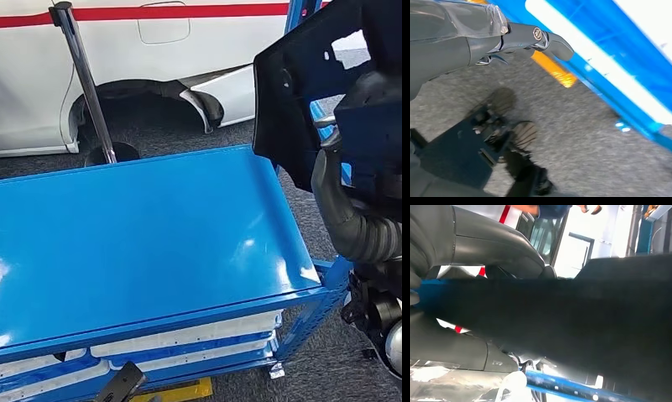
What's the distance to the floor at 582,135 from the camera position? Give it in metres. roughly 0.747 m
What distance separates point 438,121 from the floor at 582,135? Give it in metres. roughly 0.579 m
Tell me the distance from the viewpoint to point 493,76. Give it in metres. roughly 0.674 m
i need the depth for point 455,104
Give it in metres. roughly 0.662 m
How much distance separates the camera from point 550,123? Give it in metres. roughly 0.724 m
